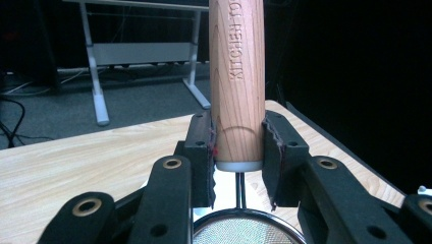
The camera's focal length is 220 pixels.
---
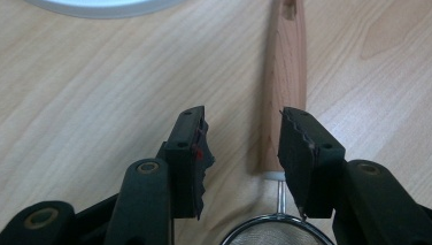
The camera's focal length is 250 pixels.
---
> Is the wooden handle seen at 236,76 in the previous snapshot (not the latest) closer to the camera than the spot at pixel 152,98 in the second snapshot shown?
yes
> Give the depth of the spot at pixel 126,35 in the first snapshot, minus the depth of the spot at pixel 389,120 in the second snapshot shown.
1.47 m
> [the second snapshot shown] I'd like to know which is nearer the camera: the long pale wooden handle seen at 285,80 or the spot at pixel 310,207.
the spot at pixel 310,207
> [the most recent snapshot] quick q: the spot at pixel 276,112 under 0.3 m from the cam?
yes
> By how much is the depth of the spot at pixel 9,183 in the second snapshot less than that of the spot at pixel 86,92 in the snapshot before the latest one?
1.50 m
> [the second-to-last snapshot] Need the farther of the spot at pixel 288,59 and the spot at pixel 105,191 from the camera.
the spot at pixel 288,59
